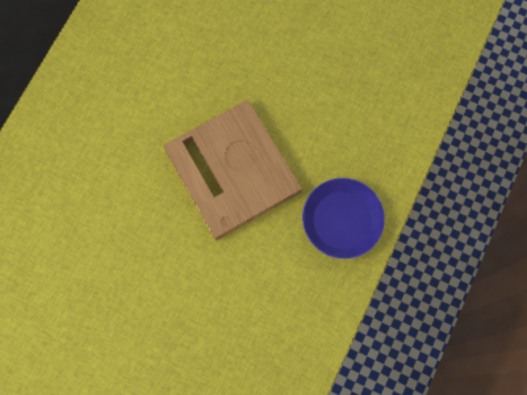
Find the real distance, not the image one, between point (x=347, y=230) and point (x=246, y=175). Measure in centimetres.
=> 15.9
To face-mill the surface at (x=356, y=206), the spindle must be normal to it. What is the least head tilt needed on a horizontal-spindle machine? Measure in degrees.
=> 89
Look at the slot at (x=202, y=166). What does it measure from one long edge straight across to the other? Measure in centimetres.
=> 1.6
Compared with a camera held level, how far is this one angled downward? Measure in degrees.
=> 78
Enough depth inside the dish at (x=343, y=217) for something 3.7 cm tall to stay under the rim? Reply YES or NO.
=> NO
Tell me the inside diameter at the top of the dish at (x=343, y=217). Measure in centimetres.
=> 10.8
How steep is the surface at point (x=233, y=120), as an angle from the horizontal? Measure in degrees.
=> 0
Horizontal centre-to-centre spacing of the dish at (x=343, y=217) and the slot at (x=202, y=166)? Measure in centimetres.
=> 20.6
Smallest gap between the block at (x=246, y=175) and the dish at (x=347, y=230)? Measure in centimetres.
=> 1.3
